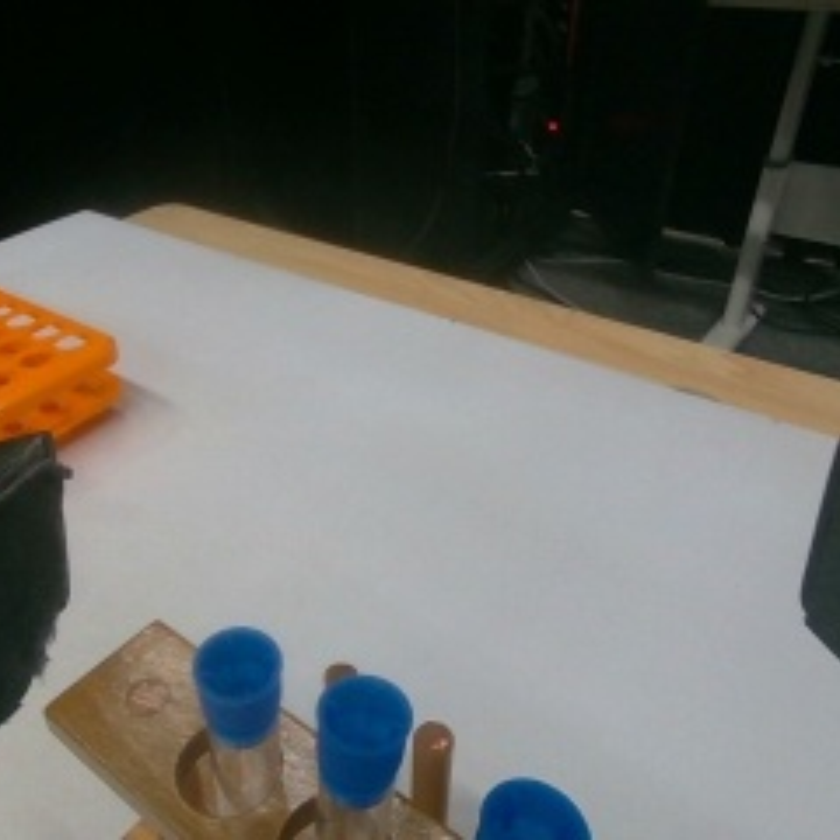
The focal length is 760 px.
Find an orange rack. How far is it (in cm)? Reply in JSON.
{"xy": [15, 362], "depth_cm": 38.8}
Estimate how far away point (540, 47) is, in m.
1.974
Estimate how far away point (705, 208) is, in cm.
207.3
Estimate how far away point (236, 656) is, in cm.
14.1
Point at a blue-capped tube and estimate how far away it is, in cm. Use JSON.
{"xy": [236, 663], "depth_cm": 14.0}
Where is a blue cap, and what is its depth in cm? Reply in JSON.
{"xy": [365, 712], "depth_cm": 13.0}
